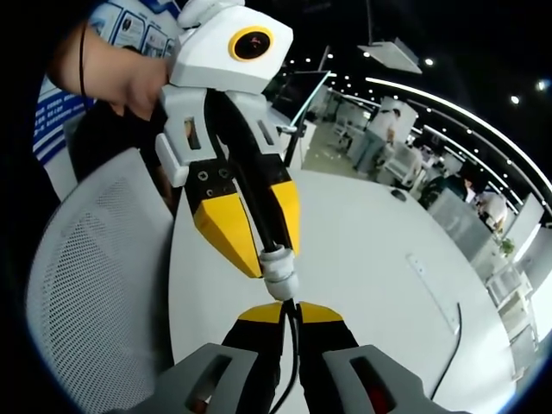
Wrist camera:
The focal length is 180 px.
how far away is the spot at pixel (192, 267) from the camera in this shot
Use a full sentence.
Measured from the camera, the spot at pixel (192, 267) is 255 mm away.

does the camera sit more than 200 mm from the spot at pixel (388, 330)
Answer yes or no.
Yes.

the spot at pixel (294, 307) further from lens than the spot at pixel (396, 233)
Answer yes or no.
No.

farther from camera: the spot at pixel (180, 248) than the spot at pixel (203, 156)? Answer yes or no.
Yes.

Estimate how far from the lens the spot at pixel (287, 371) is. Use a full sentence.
The picture puts the spot at pixel (287, 371) at a depth of 172 mm.

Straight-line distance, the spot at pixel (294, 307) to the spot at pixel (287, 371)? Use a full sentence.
A straight line from the spot at pixel (294, 307) to the spot at pixel (287, 371) would be 158 mm long.

